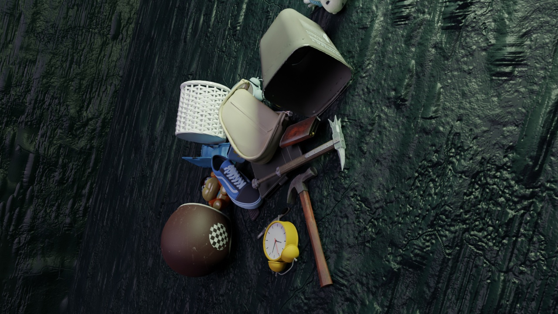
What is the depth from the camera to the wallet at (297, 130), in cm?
108.5
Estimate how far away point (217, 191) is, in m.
1.345
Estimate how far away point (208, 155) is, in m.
1.413
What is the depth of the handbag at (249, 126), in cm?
121.3
